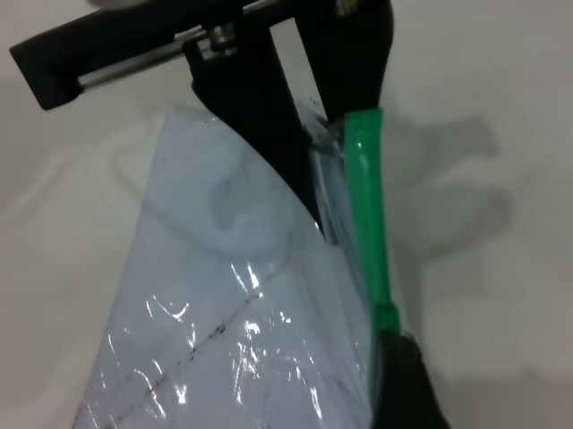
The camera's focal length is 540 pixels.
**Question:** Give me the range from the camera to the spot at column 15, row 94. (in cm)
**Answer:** about 40cm

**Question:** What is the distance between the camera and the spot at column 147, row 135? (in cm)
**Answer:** about 36cm

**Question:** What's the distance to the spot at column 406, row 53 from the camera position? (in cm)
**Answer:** about 33cm

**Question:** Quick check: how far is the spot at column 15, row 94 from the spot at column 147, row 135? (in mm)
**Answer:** about 118mm

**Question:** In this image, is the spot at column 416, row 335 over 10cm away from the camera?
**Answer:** yes

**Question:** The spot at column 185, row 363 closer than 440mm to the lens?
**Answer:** yes

